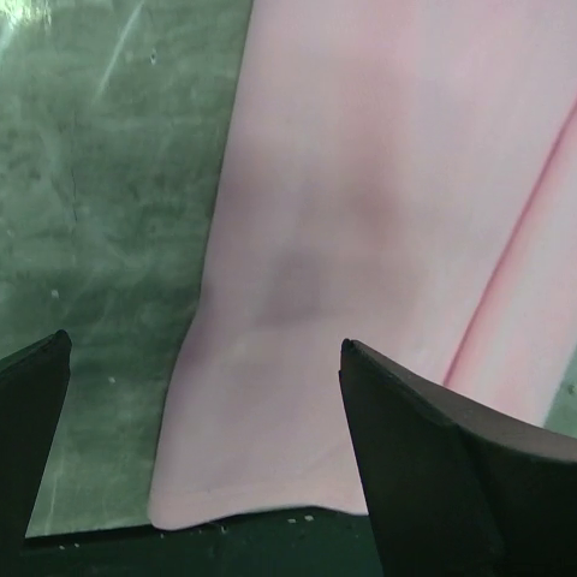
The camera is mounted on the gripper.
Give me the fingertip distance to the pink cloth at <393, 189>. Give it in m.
about 0.116 m
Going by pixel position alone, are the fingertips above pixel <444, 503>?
yes
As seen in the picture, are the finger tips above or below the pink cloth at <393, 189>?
below
